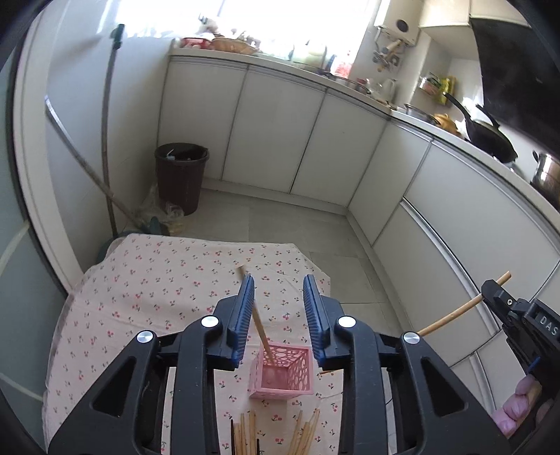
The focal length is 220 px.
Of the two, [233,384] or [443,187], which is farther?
[443,187]

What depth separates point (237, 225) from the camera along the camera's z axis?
3.441ft

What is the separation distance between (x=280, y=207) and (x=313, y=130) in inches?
19.44

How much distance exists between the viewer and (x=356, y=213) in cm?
126.1

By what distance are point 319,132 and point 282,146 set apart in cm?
20.9

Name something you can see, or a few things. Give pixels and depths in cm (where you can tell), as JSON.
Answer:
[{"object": "wooden chopstick", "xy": [257, 317]}, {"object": "cherry-print tablecloth", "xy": [158, 280], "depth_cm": 39.2}, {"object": "pink basket", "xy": [280, 372], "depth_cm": 32.1}]

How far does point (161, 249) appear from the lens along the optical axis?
45.8cm

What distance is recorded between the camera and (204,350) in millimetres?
62

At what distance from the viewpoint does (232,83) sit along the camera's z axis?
2.755 feet

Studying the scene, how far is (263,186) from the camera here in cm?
122.2

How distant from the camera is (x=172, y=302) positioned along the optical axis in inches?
14.37

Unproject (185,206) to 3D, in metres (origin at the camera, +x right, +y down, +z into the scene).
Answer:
(-0.440, -0.105, 0.940)

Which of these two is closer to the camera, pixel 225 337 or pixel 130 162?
pixel 225 337

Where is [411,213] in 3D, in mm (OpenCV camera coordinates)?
(578, -66, 821)

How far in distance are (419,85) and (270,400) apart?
1.80m

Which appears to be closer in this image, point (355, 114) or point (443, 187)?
point (443, 187)

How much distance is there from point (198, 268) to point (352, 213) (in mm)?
1086

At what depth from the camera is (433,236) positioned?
68.5 centimetres
